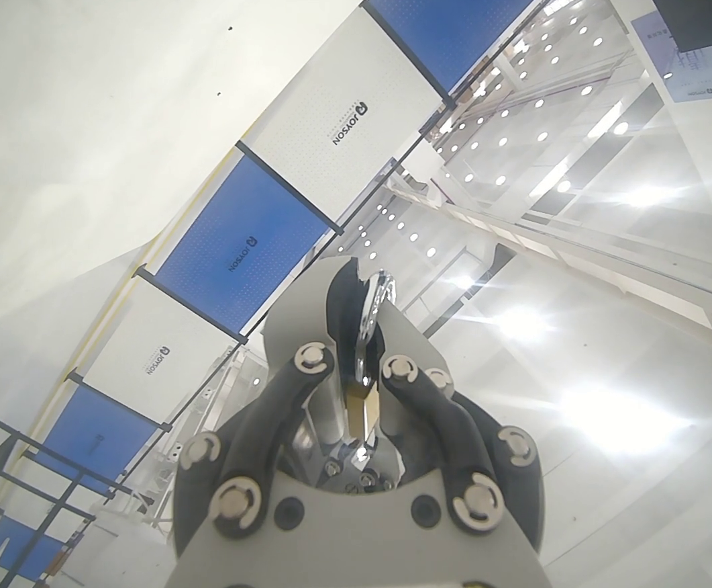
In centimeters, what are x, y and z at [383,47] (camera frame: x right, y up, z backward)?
(21.2, 192.9, -243.0)

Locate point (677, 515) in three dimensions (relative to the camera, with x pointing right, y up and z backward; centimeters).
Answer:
(526.3, -363.8, -455.2)

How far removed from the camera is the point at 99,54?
5.22 inches

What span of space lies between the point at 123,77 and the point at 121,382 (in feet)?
14.99

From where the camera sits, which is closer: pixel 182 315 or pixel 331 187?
pixel 331 187

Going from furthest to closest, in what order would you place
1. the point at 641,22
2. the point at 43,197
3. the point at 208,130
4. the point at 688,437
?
1. the point at 688,437
2. the point at 641,22
3. the point at 208,130
4. the point at 43,197

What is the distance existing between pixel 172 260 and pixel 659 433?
26.062 feet

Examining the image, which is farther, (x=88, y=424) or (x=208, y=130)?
(x=88, y=424)

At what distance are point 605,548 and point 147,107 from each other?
8.13 metres

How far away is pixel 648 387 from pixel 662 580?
10.333 feet

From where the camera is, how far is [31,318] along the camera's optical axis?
1.95 meters

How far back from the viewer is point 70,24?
109 millimetres

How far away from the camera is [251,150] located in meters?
2.73

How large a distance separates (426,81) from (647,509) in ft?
24.21

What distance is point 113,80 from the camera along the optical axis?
15.5 cm

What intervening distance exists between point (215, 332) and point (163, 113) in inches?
141.10

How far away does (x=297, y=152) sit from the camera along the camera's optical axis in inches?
107.24

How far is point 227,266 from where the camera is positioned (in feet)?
10.34

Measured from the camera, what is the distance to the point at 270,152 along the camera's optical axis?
2732mm

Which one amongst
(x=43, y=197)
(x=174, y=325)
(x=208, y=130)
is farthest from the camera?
(x=174, y=325)

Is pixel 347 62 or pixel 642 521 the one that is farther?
pixel 642 521

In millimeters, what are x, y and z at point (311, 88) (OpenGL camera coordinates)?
(-360, 1635, -2520)

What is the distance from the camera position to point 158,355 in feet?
11.94
